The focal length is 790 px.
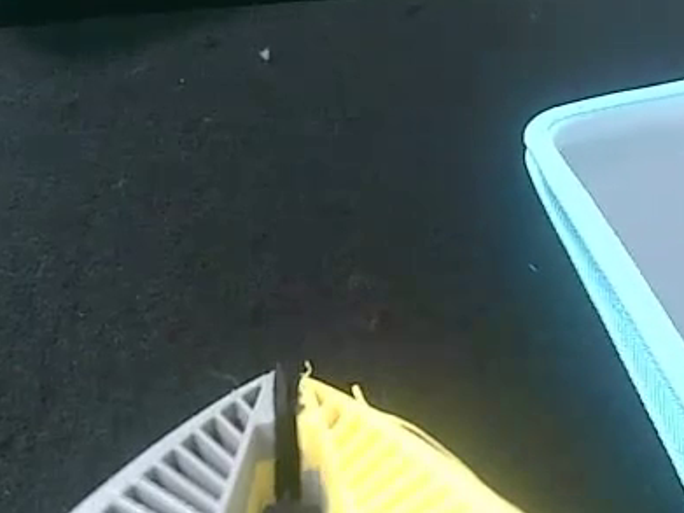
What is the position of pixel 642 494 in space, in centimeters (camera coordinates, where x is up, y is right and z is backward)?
(-7.3, 9.3, -24.3)

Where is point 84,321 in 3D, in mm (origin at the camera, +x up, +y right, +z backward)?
(-25, -100, -314)

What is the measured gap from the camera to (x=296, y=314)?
307mm

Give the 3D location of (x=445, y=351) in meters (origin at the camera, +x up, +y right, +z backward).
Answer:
(-0.034, 0.038, -0.288)

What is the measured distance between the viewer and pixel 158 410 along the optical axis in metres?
0.277

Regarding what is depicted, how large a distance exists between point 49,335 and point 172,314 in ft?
0.153

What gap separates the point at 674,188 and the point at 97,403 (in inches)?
9.73

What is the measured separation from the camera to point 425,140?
14.99 inches

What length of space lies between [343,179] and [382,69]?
0.096m

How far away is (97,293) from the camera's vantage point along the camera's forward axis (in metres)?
0.324

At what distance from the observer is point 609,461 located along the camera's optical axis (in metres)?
0.252

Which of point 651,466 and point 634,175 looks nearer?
point 651,466

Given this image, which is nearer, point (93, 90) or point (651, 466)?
point (651, 466)

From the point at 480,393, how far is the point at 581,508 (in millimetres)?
51

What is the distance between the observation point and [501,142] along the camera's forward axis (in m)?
0.375

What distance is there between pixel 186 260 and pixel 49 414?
0.083 metres

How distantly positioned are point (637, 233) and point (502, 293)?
62 mm

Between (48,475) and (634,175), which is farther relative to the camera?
(634,175)

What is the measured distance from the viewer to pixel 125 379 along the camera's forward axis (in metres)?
0.290

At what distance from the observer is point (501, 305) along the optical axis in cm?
30.3

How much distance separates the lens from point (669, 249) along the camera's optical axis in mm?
310
